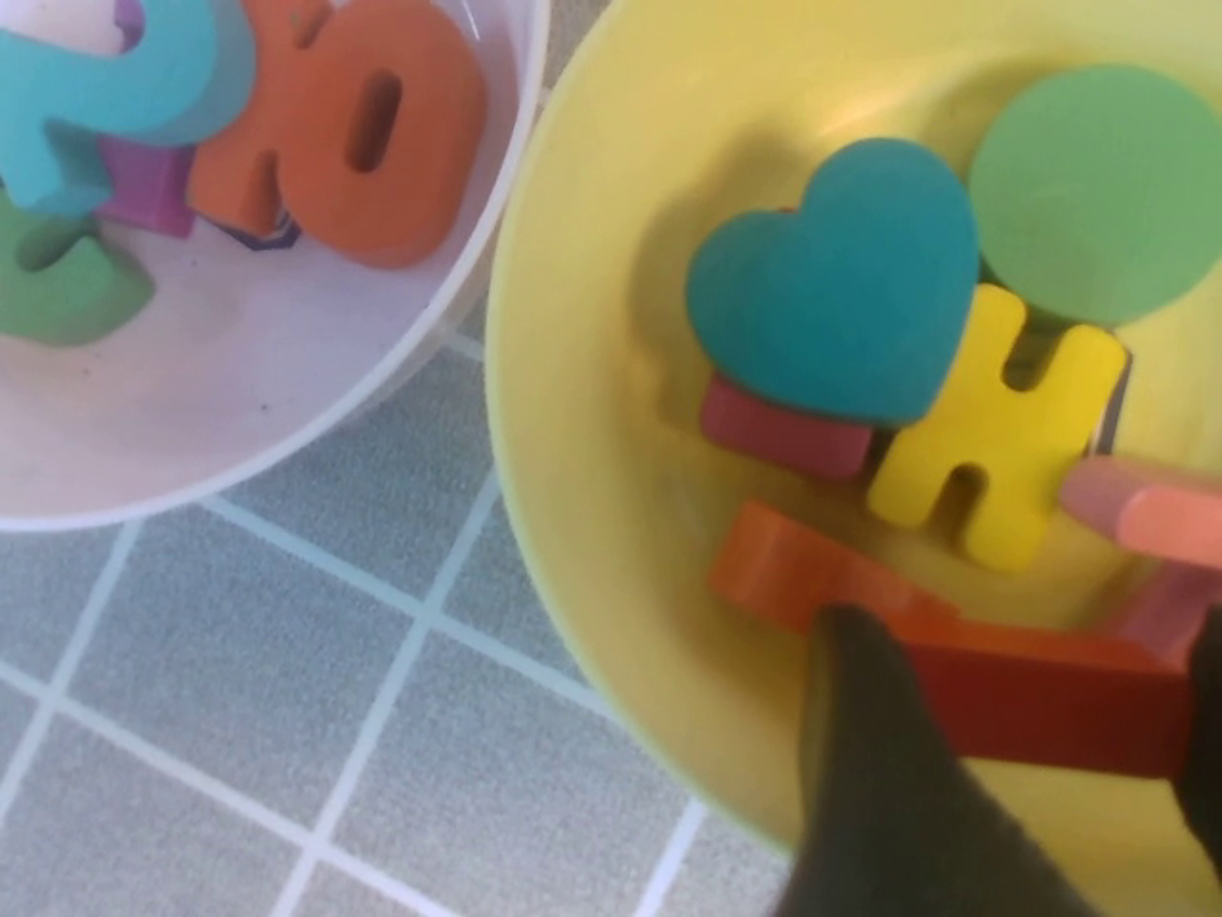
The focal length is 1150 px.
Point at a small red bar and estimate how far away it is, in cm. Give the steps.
Location: (1070, 703)
Opposite edges: (712, 574), (1184, 747)
Span in pixels = sqrt((1184 - 712)^2 + (747 - 574)^2) = 503 px
True span: about 5.4 cm
Depth = focal length * true span / span in pixels = 1150 * 5.4 / 503 = 12.3 cm
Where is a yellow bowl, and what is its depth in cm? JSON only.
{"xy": [573, 478], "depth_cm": 14.2}
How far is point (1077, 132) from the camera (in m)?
0.152
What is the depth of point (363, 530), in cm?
17.7
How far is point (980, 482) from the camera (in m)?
0.155
